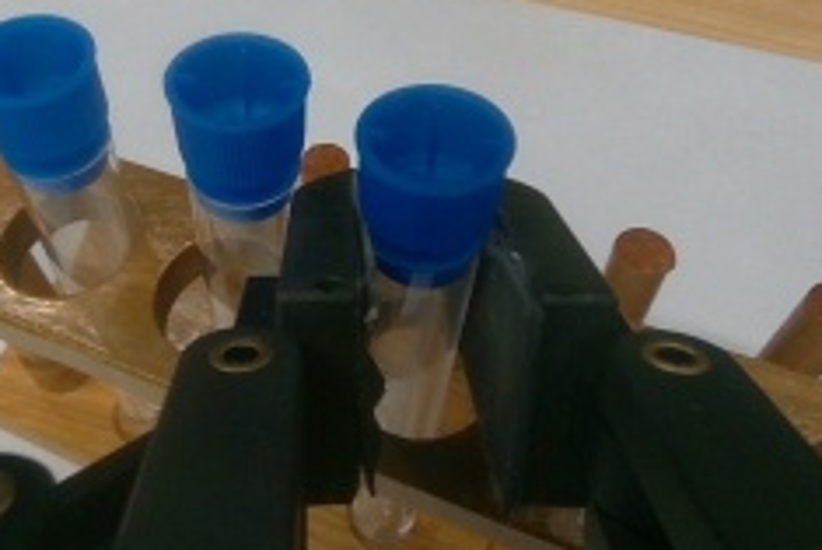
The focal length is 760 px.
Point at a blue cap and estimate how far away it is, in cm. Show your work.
Pixel: (435, 138)
Edges: (435, 85), (435, 282)
Apparent span = 282 - 85 = 197 px
Real span ≈ 2.1 cm
Distance = focal length · real span / apparent span = 760 · 2.1 / 197 = 8.1 cm
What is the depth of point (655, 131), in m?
0.243
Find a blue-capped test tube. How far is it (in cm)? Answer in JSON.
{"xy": [26, 75], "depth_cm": 9.3}
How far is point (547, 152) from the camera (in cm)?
24.0
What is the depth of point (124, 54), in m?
0.280
